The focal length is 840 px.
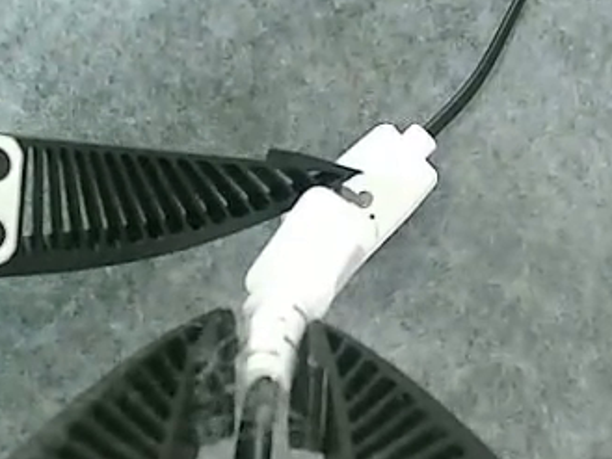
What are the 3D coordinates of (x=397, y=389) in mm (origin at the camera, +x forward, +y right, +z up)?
(113, 12, -21)

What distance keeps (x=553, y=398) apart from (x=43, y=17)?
222 millimetres

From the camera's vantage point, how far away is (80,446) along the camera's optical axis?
99mm

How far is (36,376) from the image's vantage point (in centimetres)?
28.5

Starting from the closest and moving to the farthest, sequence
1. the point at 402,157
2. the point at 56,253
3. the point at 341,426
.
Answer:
the point at 341,426 < the point at 56,253 < the point at 402,157

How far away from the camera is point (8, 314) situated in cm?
28.4

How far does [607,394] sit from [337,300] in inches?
4.11

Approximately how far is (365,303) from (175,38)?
0.11 meters

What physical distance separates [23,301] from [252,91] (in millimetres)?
105

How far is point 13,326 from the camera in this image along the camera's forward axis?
11.18 inches

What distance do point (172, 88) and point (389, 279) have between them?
0.331 ft

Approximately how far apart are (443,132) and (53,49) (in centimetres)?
13.8

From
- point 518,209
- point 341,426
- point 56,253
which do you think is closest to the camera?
point 341,426

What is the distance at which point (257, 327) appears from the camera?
0.13 m

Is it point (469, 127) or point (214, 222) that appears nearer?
point (214, 222)

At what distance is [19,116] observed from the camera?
0.930 feet

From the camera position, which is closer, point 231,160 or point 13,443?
point 231,160

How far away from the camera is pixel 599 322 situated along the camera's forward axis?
0.30m

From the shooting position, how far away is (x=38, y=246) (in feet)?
0.42

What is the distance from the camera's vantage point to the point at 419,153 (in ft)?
0.92

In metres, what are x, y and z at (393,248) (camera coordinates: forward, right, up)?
(0.296, 0.031, -0.007)

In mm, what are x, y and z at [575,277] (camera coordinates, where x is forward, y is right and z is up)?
(303, 98, -18)

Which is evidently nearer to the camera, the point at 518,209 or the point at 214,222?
the point at 214,222
